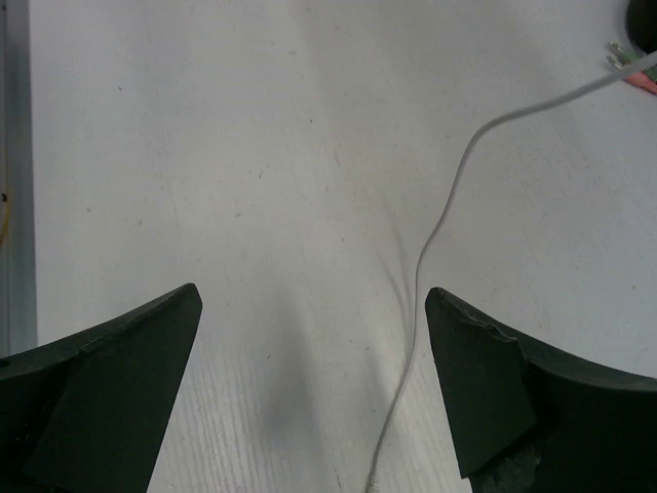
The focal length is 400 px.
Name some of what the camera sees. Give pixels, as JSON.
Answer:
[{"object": "cable", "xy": [433, 233]}]

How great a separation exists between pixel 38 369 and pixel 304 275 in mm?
185

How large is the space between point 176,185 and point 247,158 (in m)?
0.052

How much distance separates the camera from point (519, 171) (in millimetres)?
279

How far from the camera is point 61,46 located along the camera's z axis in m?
0.318

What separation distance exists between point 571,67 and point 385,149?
0.167 m

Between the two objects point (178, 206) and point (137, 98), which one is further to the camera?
point (137, 98)

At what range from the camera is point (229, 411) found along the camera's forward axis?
22.6 centimetres

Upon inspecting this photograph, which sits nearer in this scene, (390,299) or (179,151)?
(390,299)

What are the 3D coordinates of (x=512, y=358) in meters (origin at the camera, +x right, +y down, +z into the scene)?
(0.038, 0.022, 0.083)

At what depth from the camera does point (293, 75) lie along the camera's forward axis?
308 millimetres

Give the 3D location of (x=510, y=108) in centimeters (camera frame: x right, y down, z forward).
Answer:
(13.6, -10.7, 29.7)

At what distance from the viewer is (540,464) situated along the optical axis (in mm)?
72

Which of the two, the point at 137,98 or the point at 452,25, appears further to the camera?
the point at 452,25

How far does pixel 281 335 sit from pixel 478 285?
4.95 inches

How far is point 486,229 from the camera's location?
264mm

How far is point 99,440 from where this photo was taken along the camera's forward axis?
0.284ft

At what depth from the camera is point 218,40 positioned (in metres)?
0.320
